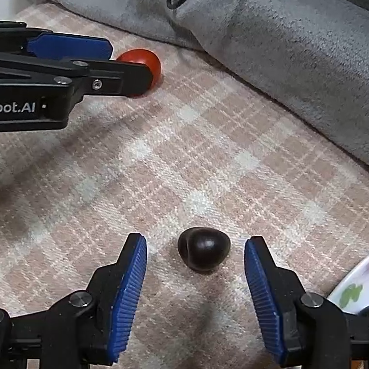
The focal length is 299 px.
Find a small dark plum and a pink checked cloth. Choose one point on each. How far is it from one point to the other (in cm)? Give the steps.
Small dark plum: at (204, 248), depth ≈ 12.9 cm
Pink checked cloth: at (142, 163), depth ≈ 17.3 cm
Gap in the image plane ≈ 5.2 cm
Depth gap = 17.3 - 12.9 = 4.4 cm
Total distance = √(gap in the image plane² + depth gap²) = √(5.2² + 4.4²) = 6.8 cm
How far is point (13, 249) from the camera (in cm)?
14.7
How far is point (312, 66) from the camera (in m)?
0.153
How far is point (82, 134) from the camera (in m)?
0.186
